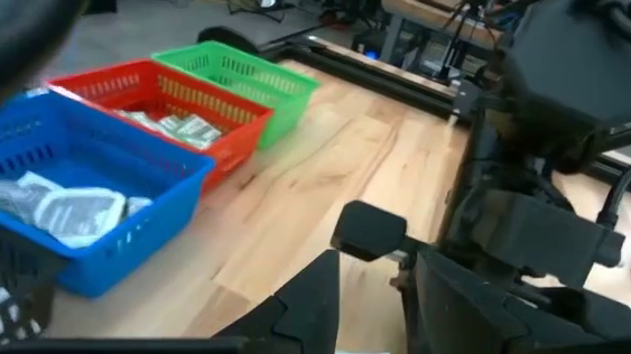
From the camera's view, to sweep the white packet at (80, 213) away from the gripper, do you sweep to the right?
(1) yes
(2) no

2

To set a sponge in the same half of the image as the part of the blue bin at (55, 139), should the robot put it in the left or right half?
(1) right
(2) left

2

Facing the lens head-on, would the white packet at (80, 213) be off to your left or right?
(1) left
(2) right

2

